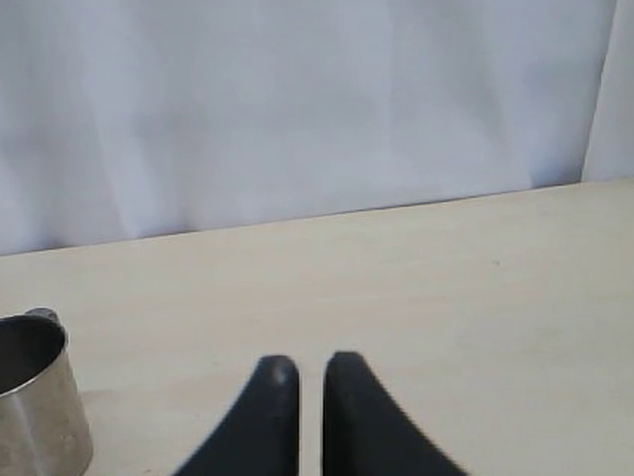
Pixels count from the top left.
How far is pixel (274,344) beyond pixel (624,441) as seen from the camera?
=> about 0.111 m
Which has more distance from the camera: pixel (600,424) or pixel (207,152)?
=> pixel (207,152)
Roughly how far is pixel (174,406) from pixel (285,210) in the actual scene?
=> about 0.290 m
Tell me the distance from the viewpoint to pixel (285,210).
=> about 0.722 m
